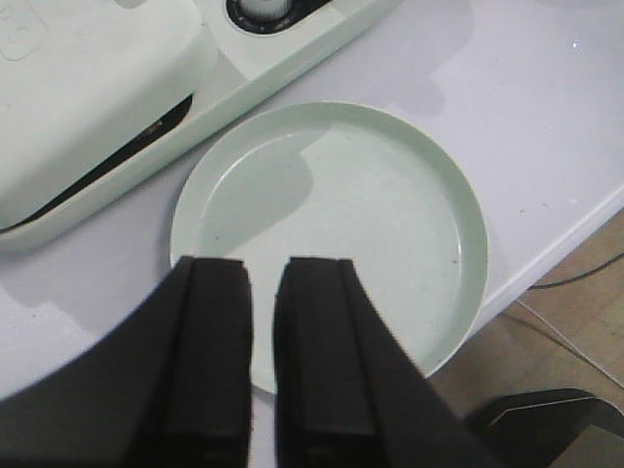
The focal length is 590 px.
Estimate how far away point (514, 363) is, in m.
1.109
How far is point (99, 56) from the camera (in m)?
0.301
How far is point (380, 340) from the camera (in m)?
0.090
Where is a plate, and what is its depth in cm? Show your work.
Location: (315, 179)
Opposite edges: (172, 259), (485, 227)
Apparent size = √((485 − 172)² + (259 − 227)²) = 315 px
True size ≈ 18.5 cm
Depth = focal length × true size ÷ apparent size = 590 × 18.5 ÷ 315 = 34.7 cm
